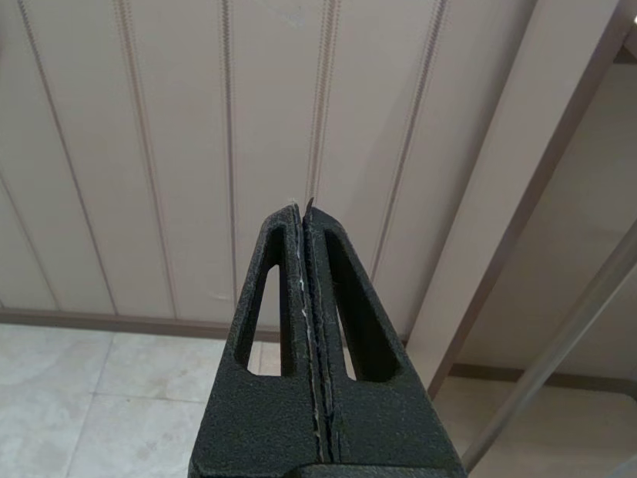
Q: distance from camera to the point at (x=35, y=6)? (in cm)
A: About 54.1 cm.
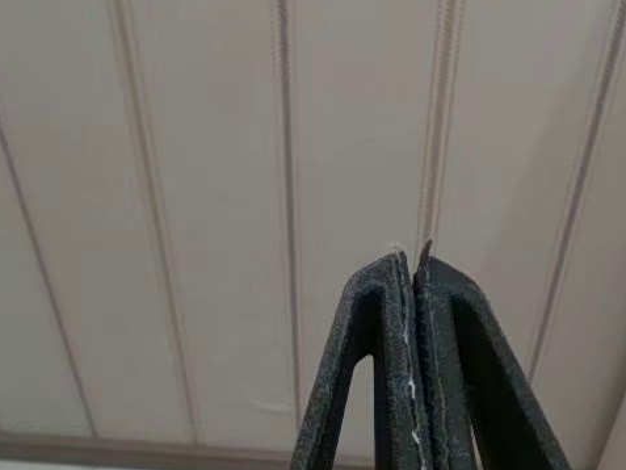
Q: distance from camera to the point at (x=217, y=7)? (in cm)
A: About 63.2 cm.
